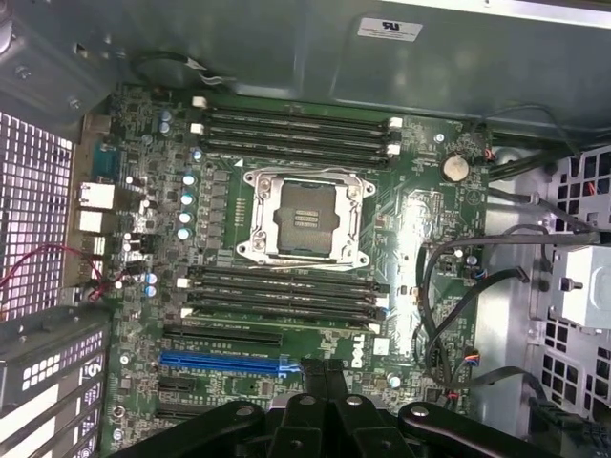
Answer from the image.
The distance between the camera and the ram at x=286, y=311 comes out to 29 cm.
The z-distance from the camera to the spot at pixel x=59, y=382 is 23 cm.
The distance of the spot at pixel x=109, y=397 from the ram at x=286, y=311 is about 15 cm.
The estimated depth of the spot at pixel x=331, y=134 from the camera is 29 cm.
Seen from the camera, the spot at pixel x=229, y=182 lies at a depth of 29 cm.
